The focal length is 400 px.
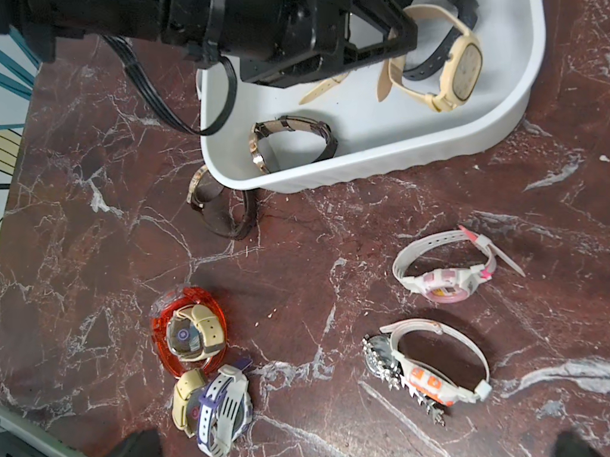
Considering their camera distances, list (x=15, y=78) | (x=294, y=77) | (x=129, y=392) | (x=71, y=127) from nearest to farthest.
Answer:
(x=294, y=77)
(x=129, y=392)
(x=71, y=127)
(x=15, y=78)

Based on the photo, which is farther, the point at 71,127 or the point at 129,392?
the point at 71,127

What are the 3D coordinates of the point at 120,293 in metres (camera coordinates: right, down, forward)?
(-0.196, 0.065, 0.459)

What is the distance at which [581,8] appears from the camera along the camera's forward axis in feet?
0.799

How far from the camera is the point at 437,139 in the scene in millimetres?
218

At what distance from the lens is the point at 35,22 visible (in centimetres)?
16.7

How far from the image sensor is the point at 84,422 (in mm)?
457

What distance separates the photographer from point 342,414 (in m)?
0.296

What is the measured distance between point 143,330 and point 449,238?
32.0cm

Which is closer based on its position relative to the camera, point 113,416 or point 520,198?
point 520,198

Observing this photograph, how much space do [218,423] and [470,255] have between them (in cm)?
22.1

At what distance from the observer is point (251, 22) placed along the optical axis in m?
0.194

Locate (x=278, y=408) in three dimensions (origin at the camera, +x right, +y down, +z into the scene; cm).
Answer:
(-1.9, 13.4, 32.8)

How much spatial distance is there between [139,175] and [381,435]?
362 millimetres

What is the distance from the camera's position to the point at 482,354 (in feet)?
0.787

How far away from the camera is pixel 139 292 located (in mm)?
442

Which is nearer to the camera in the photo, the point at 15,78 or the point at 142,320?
the point at 142,320

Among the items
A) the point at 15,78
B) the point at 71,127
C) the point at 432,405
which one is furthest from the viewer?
the point at 15,78

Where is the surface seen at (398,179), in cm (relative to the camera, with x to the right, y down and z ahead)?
(7.2, -3.5, 29.9)

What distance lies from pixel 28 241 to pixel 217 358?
0.380 meters

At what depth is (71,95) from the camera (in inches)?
23.09

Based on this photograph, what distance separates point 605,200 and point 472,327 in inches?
4.25

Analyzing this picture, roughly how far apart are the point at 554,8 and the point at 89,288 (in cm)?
51.7
